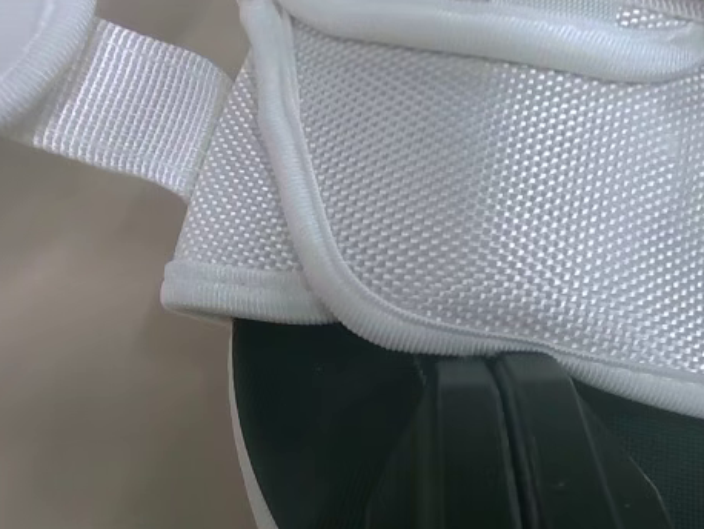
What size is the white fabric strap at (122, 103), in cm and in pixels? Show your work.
Actual size ≈ 2.5 cm
Opposite edges: (100, 166), (146, 37)
Size in pixels = sqrt((146 - 100)^2 + (166 - 37)^2) = 137 px
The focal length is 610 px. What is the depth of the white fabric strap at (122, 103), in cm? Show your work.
Depth = focal length * actual size / size in pixels = 610 * 2.5 / 137 = 11.1 cm
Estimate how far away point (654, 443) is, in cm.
9.8
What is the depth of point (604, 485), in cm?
6.0
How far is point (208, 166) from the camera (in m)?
0.110
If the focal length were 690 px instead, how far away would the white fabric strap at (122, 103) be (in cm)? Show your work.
Depth = focal length * actual size / size in pixels = 690 * 2.5 / 137 = 12.6 cm
